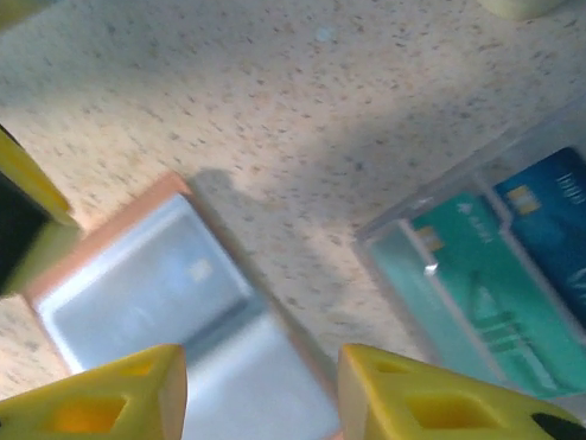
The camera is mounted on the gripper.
how far is the hand from the cards near (491, 316) at the finger tips
(Unit: centimetres)

The fingertips are 13.6 centimeters from the cards near (491, 316).

